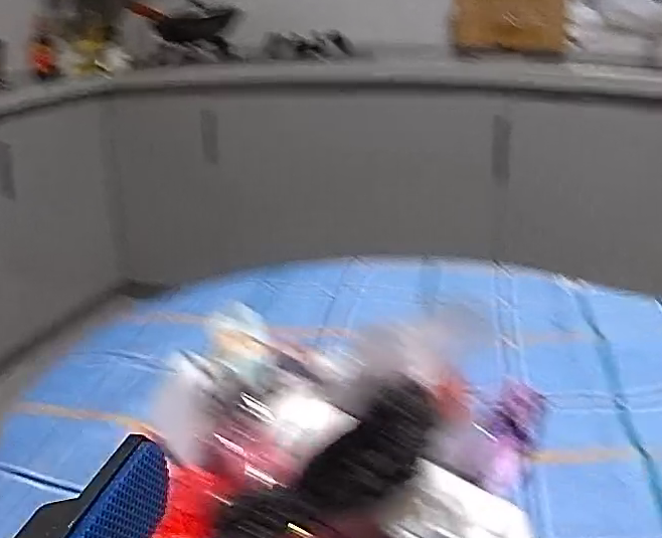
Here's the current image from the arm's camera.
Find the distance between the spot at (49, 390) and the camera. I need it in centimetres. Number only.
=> 45.0
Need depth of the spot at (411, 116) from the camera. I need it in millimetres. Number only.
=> 1506
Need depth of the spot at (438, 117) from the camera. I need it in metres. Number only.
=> 1.481
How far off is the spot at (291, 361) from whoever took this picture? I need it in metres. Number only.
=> 0.371
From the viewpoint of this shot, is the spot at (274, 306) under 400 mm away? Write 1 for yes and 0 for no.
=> 0
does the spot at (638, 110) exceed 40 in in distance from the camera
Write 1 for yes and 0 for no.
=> 1
